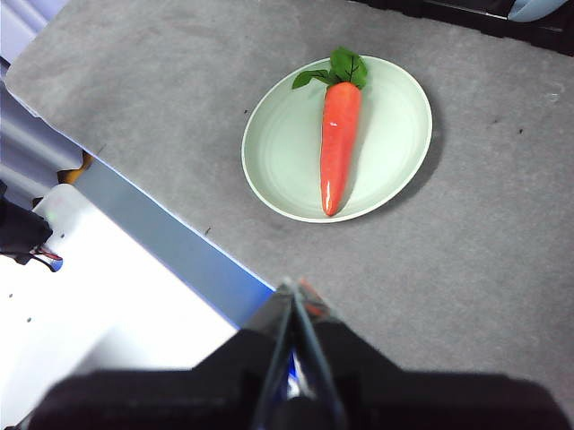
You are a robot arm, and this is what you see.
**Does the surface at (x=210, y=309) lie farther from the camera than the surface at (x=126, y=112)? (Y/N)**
N

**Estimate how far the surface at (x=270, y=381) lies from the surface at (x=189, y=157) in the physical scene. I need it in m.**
0.442

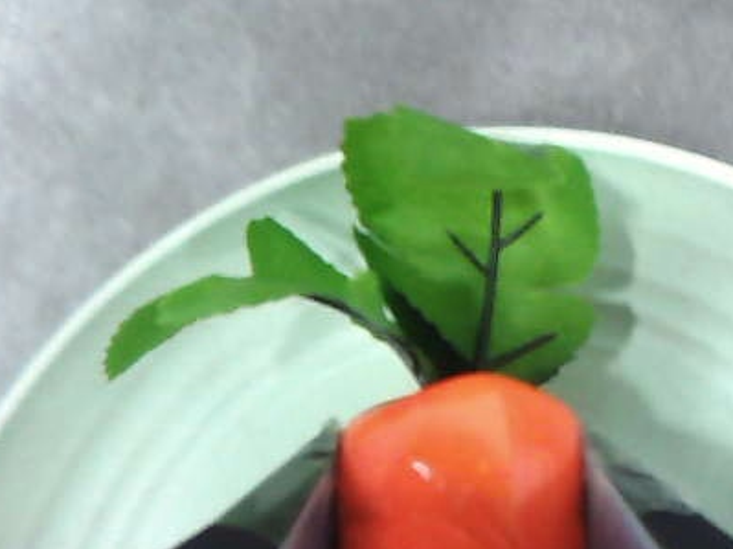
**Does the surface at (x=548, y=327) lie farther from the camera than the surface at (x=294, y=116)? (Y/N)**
N

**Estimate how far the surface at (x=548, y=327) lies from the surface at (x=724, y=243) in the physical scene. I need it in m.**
0.036

